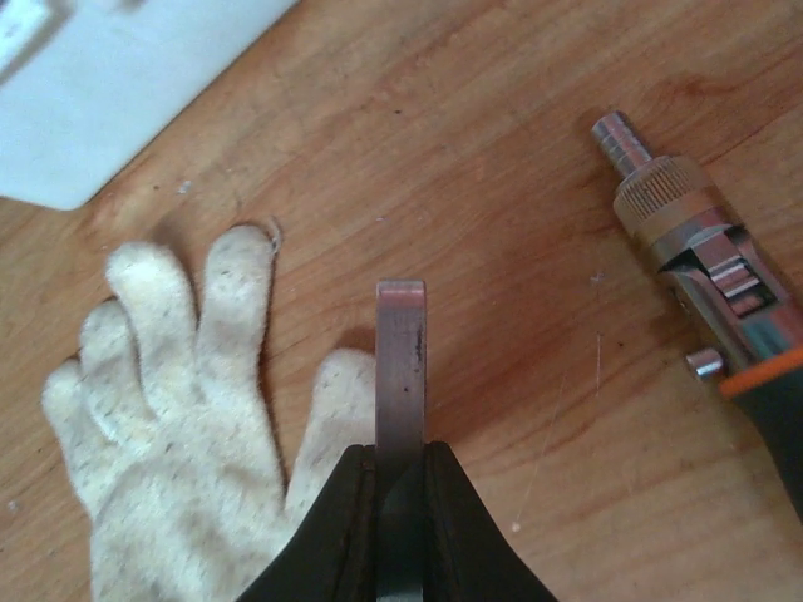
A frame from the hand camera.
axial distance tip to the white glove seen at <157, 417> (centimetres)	7.7
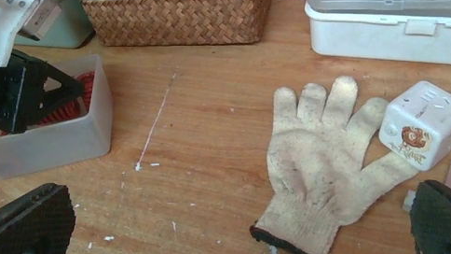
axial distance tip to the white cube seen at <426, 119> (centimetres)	20.1
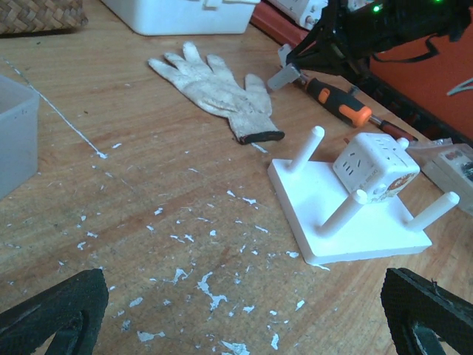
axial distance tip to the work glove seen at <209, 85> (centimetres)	34.5
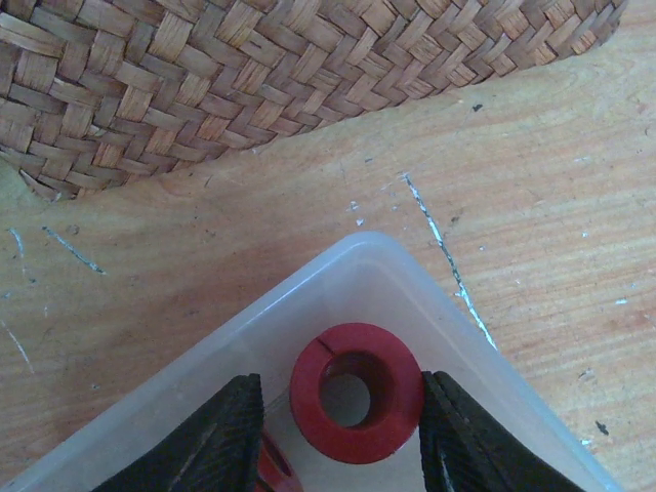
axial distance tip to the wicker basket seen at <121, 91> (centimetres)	5.8
